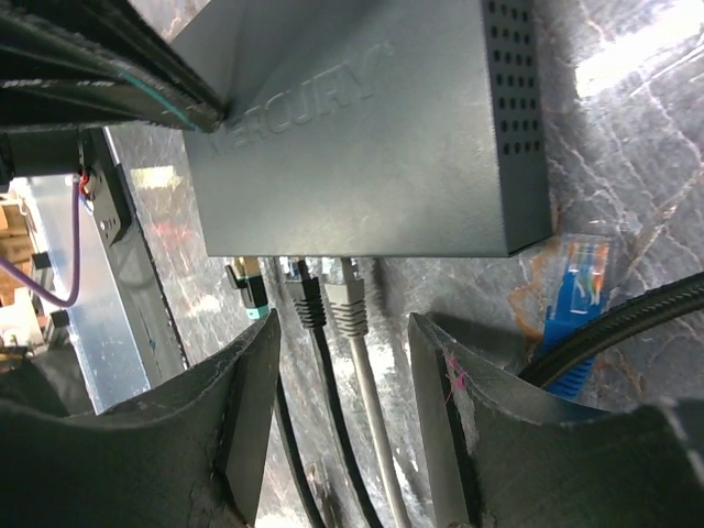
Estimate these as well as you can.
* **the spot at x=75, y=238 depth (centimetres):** 46
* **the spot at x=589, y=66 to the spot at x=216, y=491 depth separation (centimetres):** 2
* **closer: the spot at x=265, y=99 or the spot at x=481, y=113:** spot at x=481, y=113
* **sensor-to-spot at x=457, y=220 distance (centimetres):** 10
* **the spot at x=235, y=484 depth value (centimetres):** 9
